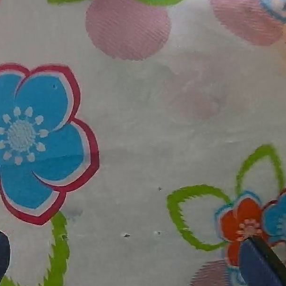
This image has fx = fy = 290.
Who is nearer to the camera, the spot at x=261, y=20 or the spot at x=41, y=237? Answer: spot at x=41, y=237
Distance of the spot at x=47, y=59 from the lens? (in m) Answer: 0.165
How distant is the tablecloth located at x=119, y=153 from the spot at x=261, y=20? (in m) Answer: 0.138
Please verify whether the lens is less than 0.3 metres from the tablecloth located at x=119, y=153. Write 1 for yes and 0 for no. Answer: 1
